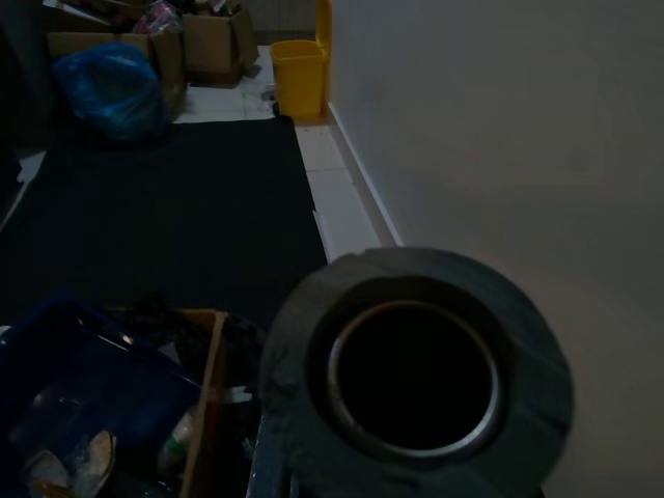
1. depth from camera for the spot at (x=18, y=449)
63.1 cm.
2. Let me know the depth of the spot at (x=575, y=75).
48.3 cm.
3. Estimate, in the real 3D scene, the distance from the spot at (x=370, y=161) to the spot at (x=183, y=439).
91.3 cm.
